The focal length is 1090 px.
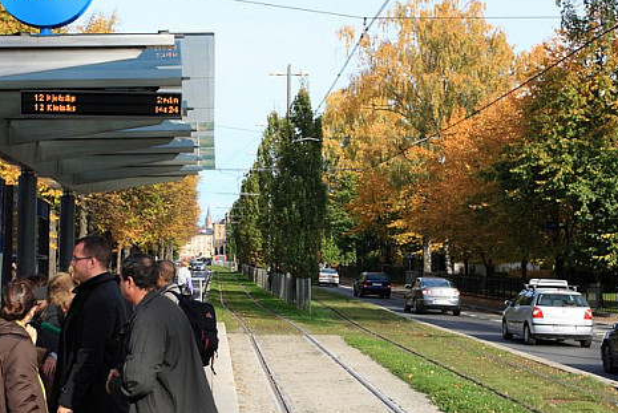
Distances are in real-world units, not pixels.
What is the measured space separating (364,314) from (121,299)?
113 feet

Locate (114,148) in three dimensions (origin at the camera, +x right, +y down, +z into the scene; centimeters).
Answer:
(-265, -80, 1483)

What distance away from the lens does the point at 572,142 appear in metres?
43.5

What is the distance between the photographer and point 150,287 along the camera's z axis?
19.9 feet

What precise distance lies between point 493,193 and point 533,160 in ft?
18.0

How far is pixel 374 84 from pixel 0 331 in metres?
53.9

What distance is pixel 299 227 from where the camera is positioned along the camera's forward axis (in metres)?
41.5

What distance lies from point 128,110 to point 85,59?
63.1 inches

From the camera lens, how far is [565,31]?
3914 cm

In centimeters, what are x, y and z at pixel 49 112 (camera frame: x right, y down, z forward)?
(-266, -97, 1112)

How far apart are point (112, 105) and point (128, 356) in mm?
5840

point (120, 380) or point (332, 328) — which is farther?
point (332, 328)

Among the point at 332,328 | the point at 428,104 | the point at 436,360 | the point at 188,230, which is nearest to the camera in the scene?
the point at 436,360

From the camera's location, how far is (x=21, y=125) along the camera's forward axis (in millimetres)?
13046

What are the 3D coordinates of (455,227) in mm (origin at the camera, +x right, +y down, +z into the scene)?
(7183, 1047, 54275)

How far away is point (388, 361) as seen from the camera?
67.9 ft

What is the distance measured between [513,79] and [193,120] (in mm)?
45441

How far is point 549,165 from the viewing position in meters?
43.3

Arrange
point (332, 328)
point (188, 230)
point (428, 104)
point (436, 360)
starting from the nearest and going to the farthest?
point (436, 360), point (332, 328), point (428, 104), point (188, 230)

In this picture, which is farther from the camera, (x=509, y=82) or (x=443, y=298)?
(x=509, y=82)

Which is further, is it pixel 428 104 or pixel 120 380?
pixel 428 104

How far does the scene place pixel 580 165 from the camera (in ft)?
143

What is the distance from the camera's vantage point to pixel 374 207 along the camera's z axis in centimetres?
6547
